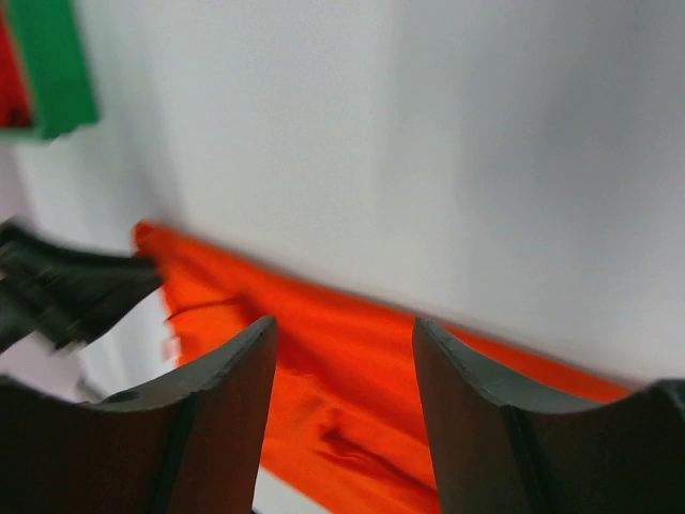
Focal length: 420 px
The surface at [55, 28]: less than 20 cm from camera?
no
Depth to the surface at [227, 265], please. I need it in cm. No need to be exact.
37 cm
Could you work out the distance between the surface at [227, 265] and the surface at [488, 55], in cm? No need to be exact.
26 cm
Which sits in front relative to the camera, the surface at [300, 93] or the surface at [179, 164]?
the surface at [300, 93]
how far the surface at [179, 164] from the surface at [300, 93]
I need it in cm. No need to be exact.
16 cm
